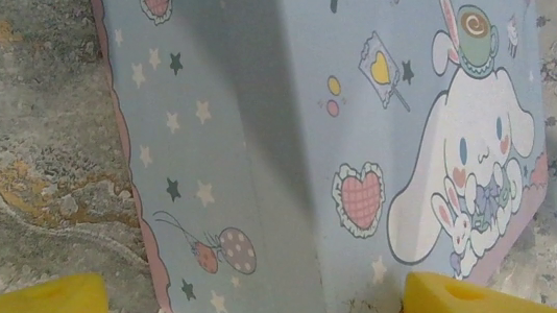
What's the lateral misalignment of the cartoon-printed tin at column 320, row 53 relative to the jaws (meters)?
0.012 meters to the right
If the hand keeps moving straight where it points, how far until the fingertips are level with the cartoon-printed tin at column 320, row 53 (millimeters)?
6 millimeters
